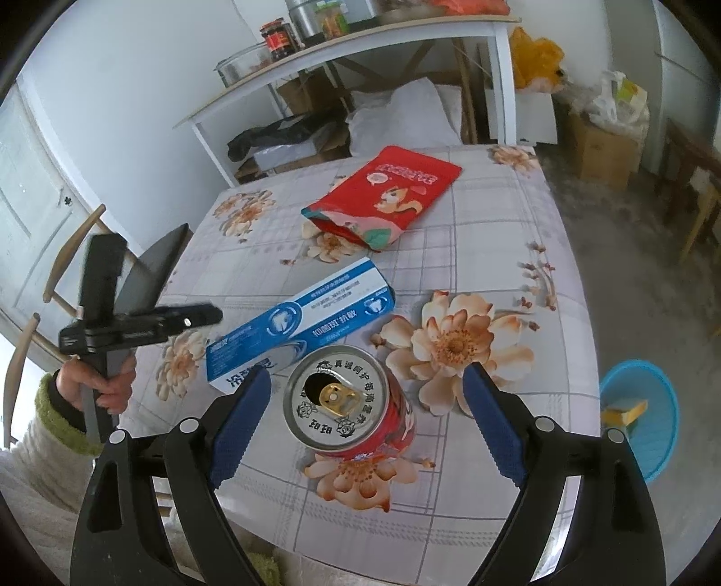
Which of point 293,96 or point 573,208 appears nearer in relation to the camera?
point 573,208

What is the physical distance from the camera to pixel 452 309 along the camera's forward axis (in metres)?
0.225

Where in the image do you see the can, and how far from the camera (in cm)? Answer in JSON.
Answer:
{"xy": [353, 408], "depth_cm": 12.0}

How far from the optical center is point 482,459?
0.150 meters

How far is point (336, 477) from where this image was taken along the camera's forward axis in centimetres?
16.9

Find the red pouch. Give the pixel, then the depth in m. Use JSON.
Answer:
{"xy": [383, 199], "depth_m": 0.335}

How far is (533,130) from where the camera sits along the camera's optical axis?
3.423 ft

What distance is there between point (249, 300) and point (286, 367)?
0.115 m

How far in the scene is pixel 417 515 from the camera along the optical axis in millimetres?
139

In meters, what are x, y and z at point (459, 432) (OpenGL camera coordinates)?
(0.062, -0.091, -0.167)

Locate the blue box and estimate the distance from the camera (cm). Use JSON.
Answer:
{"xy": [299, 322], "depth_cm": 23.4}

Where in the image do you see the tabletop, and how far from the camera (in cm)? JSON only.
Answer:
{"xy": [495, 235], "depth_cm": 25.8}

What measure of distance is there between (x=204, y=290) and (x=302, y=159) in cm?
84.0

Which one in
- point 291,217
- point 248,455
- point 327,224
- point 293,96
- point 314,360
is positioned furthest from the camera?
point 293,96

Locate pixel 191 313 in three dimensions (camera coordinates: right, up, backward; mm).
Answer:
(-151, -13, -203)

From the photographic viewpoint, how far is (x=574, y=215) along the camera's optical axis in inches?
32.23

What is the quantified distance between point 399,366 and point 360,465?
0.082 m

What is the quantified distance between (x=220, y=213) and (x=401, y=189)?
0.412 m

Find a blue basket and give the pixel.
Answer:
(649,433)

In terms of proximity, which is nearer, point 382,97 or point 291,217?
point 291,217

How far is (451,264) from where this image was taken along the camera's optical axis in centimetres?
25.4

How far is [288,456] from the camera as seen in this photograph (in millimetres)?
187
